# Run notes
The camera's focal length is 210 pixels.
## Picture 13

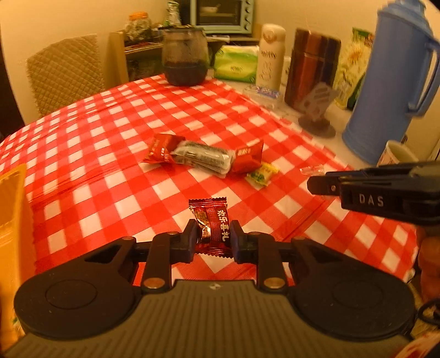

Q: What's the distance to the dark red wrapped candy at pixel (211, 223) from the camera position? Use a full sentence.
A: In this image, the depth of the dark red wrapped candy at pixel (211, 223) is roughly 151 millimetres.
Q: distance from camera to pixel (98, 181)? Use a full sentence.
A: The camera is separated from pixel (98, 181) by 263 millimetres.
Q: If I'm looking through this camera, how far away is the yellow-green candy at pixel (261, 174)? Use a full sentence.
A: The yellow-green candy at pixel (261, 174) is at a depth of 268 millimetres.
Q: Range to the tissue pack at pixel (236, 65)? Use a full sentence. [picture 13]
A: Relative to the camera, the tissue pack at pixel (236, 65) sits at a depth of 542 millimetres.
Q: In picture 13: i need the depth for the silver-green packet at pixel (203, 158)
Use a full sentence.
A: The distance between the lens and the silver-green packet at pixel (203, 158) is 277 millimetres.
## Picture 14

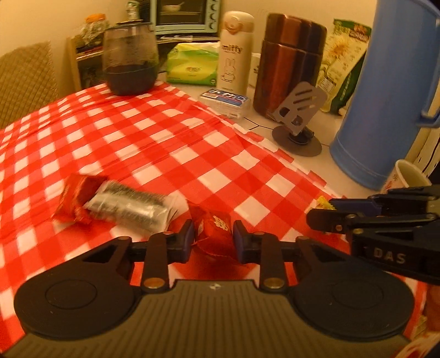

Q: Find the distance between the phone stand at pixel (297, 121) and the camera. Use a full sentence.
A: The phone stand at pixel (297, 121) is at a depth of 265 millimetres.
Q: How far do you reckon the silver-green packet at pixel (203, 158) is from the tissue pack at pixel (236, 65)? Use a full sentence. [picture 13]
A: The straight-line distance between the silver-green packet at pixel (203, 158) and the tissue pack at pixel (236, 65) is 408 millimetres.
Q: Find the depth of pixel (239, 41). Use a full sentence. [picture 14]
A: The distance from the camera to pixel (239, 41) comes out to 326 millimetres.
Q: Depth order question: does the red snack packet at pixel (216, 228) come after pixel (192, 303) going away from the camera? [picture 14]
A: yes
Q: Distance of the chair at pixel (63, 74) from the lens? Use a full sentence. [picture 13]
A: The chair at pixel (63, 74) appears at a camera distance of 770 millimetres.
